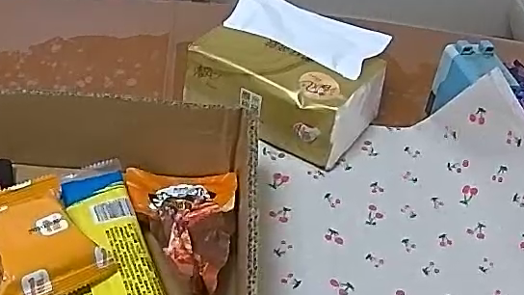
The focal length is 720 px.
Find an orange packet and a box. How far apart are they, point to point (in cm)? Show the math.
Orange packet: pixel (42, 257), depth ≈ 39.3 cm
Box: pixel (310, 110), depth ≈ 50.3 cm
Difference in the image plane ≈ 20.0 cm
Depth difference = 50.3 - 39.3 = 11.0 cm
Straight-line distance = √(difference in the image plane² + depth difference²) = √(20.0² + 11.0²) = 22.8 cm
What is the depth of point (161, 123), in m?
0.479
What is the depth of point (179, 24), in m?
0.676
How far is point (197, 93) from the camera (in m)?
0.562
